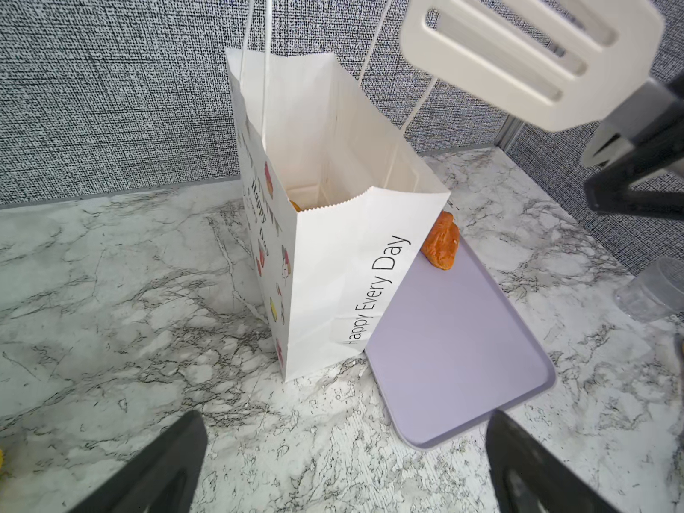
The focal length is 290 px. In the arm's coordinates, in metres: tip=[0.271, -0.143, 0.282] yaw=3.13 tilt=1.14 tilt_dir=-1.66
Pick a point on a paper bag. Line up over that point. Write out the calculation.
Paper bag: at (342, 276)
Spot straight below the gripper: (299, 484)
Offset right in the picture ≈ 0.016 m
Offset up in the picture ≈ 0.118 m
Picture right, in the arm's axes = (cos(yaw), sin(yaw)) = (cos(3.13), sin(3.13)) = (-1.000, 0.012)
Picture up, in the arm's axes = (-sin(yaw), cos(yaw)) = (-0.012, -1.000)
Move = offset right × picture right + offset up × picture up = 0.016 × (-1.000, 0.012) + 0.118 × (-0.012, -1.000) = (-0.017, -0.118) m
Target = tip + move = (0.271, -0.143) + (-0.017, -0.118) = (0.254, -0.261) m
Distance to move = √((-0.017)² + (-0.118)²) = 0.119 m
Already lined up (within 0.02 m)? 0.119 ≥ 0.02, so no
